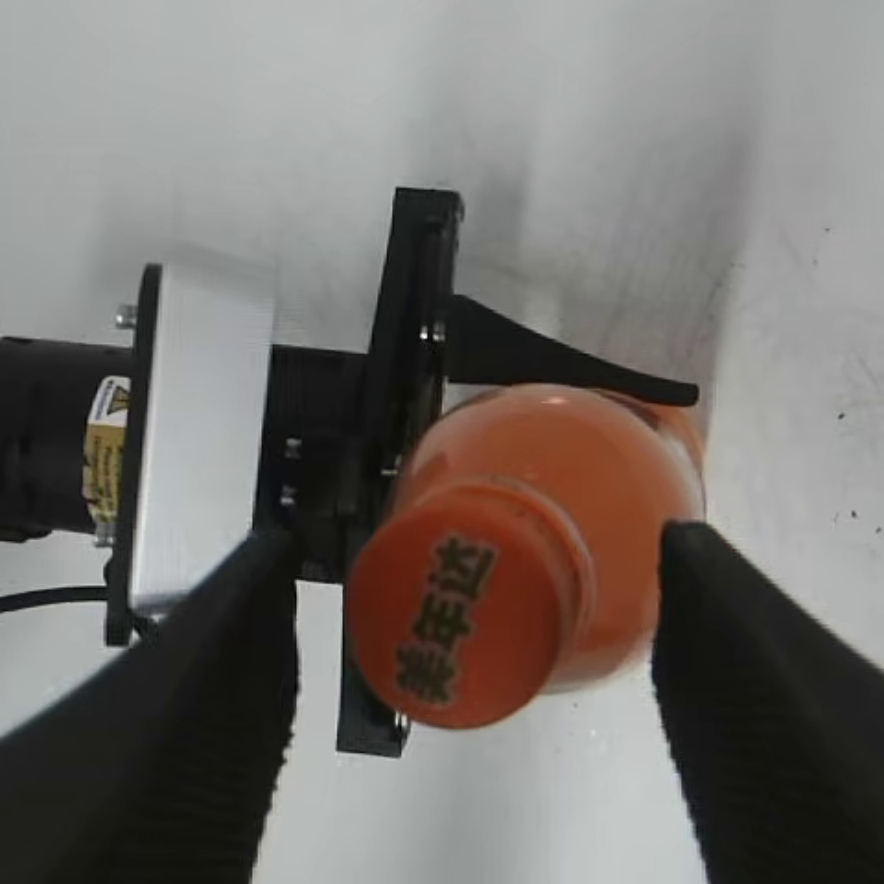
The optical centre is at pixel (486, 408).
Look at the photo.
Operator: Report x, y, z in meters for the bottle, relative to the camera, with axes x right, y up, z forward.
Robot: (0.002, -0.022, 0.115)
